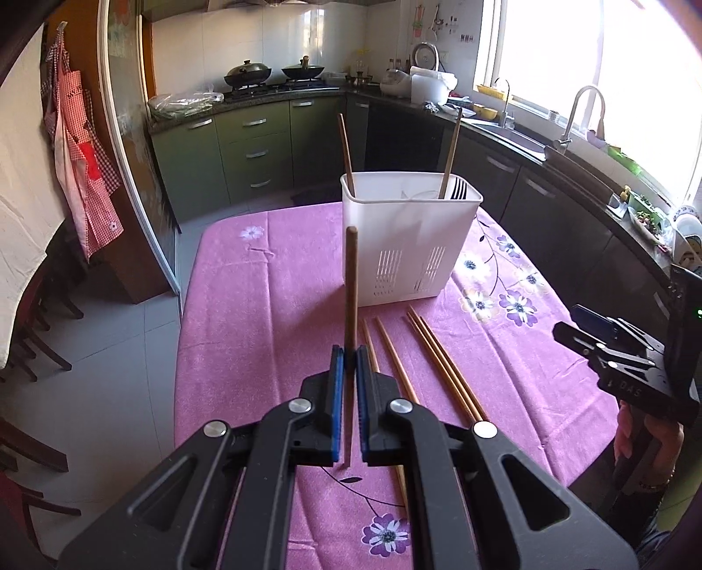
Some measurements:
**is there a purple floral tablecloth here**
yes

**How far back from the lens is the white utensil caddy at pixel (408,246)?**
From where the picture was taken, the white utensil caddy at pixel (408,246) is about 27.7 cm away.

**Tell me the distance from the camera to the spot at (295,90).**
In camera coordinates, the spot at (295,90) has a depth of 135.8 cm.

**How far from the spot at (190,97) is the spot at (204,144)?**
The segment joining the spot at (204,144) and the spot at (190,97) has a length of 34.1 cm.

**Find a sink counter and give the pixel.**
(549,158)

